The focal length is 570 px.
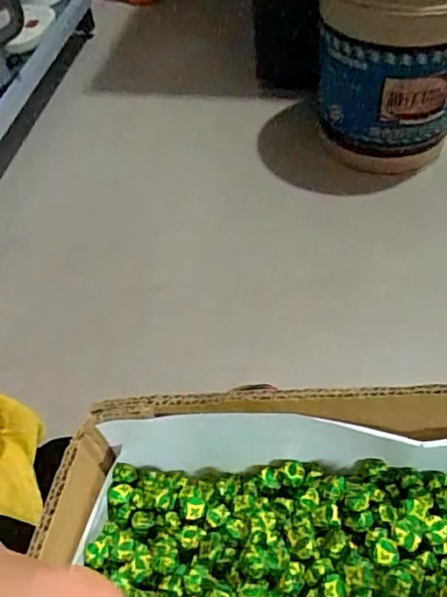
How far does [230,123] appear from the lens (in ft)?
3.74

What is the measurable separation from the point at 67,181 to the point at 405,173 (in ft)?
2.09

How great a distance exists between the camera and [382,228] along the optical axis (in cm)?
101.2

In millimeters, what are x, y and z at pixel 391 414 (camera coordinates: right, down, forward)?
(75, 51, 248)

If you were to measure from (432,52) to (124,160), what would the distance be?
1.992 feet

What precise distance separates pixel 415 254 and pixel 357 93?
29.7 centimetres

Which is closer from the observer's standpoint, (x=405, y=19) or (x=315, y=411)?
(x=315, y=411)

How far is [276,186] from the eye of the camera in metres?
1.05

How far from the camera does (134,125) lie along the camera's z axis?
45.71 inches

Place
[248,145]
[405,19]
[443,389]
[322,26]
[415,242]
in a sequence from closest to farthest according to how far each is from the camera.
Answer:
1. [443,389]
2. [405,19]
3. [322,26]
4. [415,242]
5. [248,145]

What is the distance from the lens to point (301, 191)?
101.3 centimetres

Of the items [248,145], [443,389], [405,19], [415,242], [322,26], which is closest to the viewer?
[443,389]

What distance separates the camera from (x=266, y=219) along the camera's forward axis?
3.579 ft

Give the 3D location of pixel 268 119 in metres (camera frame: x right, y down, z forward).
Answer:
(0.089, -0.344, 1.110)

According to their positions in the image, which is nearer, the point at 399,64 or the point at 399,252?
the point at 399,64

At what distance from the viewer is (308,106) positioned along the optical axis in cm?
105.1

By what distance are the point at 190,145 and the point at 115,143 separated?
0.15 m

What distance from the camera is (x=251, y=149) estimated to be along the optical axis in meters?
1.12

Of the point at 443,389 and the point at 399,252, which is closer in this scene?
the point at 443,389

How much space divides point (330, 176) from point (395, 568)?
906mm

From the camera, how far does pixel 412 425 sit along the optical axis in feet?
0.82

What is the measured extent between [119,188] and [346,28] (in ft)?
1.73

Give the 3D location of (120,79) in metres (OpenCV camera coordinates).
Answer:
(-0.279, -0.600, 1.613)
